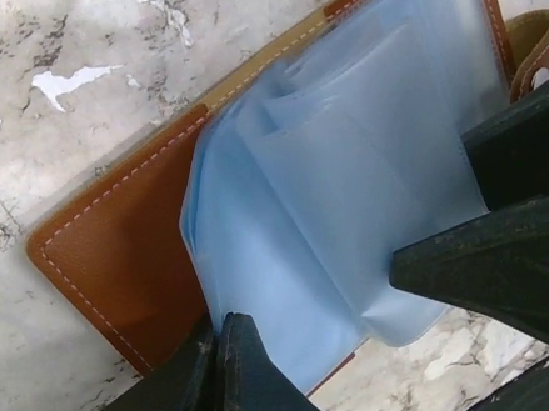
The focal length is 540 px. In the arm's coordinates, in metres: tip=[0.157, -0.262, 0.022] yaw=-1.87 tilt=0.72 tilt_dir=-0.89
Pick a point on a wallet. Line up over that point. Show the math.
Wallet: pixel (418, 10)
Spot straight below the gripper: (202, 307)
Gap right in the picture ≈ 0.061 m
Gap up in the picture ≈ 0.084 m
Picture right, in the arm's axes = (cos(yaw), sin(yaw)) = (cos(-1.87), sin(-1.87)) = (-0.295, -0.956)
Picture up, in the arm's axes = (-sin(yaw), cos(yaw)) = (0.956, -0.295)
Move = gap right × picture right + gap up × picture up = 0.061 × (-0.295, -0.956) + 0.084 × (0.956, -0.295) = (0.062, -0.083) m
New position = tip + move = (0.157, -0.262) + (0.062, -0.083) = (0.219, -0.345) m
Distance to move = √(0.062² + (-0.083)²) = 0.104 m
Lined up before the move (within 0.02 m)? 0.104 ≥ 0.02, so no
